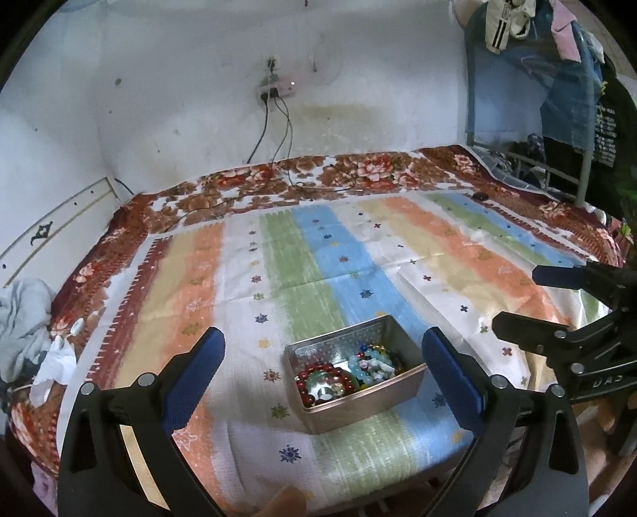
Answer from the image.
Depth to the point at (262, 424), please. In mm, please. 240 mm or so.
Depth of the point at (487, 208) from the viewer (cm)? 78.5 cm.
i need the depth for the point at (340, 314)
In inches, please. It's roughly 16.0 in from the lens.
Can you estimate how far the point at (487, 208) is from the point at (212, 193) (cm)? Approximately 115.2 cm.
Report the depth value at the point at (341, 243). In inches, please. Looks like 23.5 in.
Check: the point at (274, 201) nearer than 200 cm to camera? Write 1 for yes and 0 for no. 1
